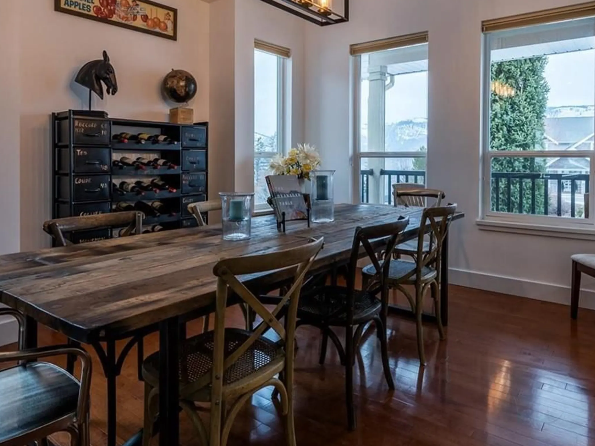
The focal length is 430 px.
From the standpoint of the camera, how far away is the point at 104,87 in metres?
3.46

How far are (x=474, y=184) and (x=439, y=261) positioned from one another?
1.30 m

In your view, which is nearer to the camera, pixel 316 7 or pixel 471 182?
pixel 316 7

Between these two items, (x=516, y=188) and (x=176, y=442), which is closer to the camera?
(x=176, y=442)

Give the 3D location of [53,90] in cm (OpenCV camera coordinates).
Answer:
(-187, -104, 324)

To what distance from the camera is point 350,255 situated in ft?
6.34

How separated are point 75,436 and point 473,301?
3102mm

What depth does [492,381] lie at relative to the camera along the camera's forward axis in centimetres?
240

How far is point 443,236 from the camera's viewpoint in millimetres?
2722

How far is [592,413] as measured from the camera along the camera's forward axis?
2095 mm

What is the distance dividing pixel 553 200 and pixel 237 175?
9.40ft

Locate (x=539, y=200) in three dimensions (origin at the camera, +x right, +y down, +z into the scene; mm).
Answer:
(2097, -224, 3682)

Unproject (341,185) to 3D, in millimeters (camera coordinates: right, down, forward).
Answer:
(517, -466, 4866)

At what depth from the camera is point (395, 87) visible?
4.43 m

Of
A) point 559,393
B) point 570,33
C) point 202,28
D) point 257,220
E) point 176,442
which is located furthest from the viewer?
point 202,28

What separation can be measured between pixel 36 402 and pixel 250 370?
646mm

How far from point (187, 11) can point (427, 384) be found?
12.4 feet

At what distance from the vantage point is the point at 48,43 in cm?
315

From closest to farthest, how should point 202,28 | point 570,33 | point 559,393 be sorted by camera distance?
1. point 559,393
2. point 570,33
3. point 202,28

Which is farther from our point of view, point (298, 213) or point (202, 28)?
point (202, 28)

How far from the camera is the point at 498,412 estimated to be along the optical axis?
212 centimetres

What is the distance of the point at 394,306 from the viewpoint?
350 centimetres

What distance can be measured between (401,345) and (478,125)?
2127 mm
